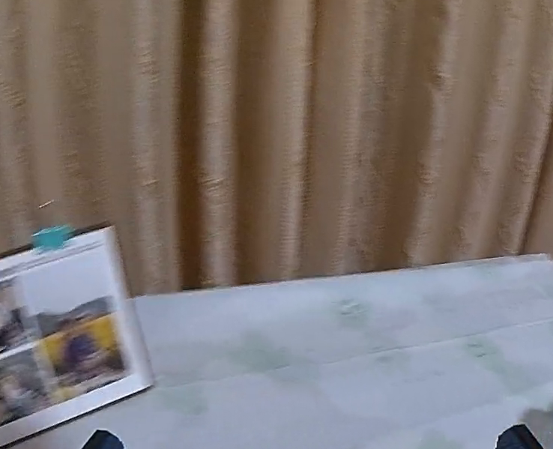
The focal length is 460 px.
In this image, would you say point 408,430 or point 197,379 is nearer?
point 408,430

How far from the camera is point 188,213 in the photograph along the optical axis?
0.836 m

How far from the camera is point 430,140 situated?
0.834m

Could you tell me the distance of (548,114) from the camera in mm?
947

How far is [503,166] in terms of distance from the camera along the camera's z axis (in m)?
1.021

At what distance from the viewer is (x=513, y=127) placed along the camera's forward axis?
3.215 feet

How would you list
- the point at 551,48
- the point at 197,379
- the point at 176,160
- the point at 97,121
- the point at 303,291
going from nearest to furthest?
the point at 197,379, the point at 303,291, the point at 97,121, the point at 176,160, the point at 551,48

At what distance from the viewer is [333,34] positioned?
72.7 cm

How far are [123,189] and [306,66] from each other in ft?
1.180

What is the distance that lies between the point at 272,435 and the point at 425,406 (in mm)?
133

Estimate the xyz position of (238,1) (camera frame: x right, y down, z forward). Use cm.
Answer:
(-6.9, -38.5, 72.3)

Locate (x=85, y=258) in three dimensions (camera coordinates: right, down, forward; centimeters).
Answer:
(-14.5, 2.1, 32.7)

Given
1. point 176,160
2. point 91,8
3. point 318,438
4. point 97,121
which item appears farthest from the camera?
point 176,160

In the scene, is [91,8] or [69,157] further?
[69,157]

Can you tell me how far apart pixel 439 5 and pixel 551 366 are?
0.648 metres

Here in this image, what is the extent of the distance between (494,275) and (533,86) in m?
0.631

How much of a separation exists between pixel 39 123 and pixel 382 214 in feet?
2.302

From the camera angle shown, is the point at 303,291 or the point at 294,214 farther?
the point at 294,214

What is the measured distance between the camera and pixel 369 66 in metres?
0.864

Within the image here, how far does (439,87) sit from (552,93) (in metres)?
0.383

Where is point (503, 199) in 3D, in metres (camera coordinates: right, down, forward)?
(0.566, -0.078, 1.058)

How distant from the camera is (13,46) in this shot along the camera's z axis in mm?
598

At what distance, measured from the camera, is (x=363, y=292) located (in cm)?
50.4
